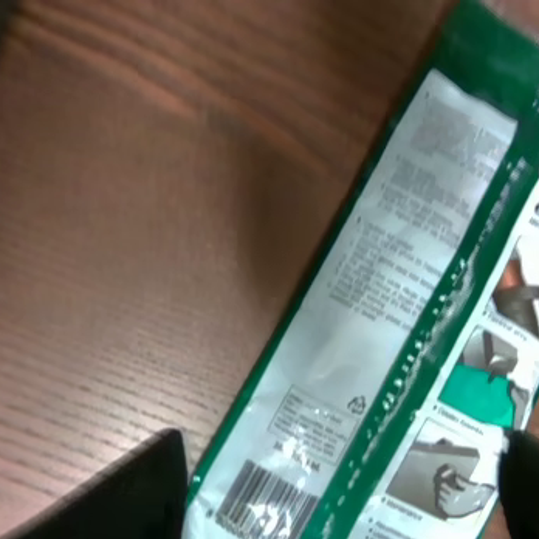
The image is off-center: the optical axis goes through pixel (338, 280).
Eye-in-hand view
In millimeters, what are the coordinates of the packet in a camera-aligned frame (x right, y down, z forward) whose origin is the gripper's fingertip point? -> 88, -89, 141
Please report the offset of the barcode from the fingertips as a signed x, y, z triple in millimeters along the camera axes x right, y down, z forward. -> -31, 66, 122
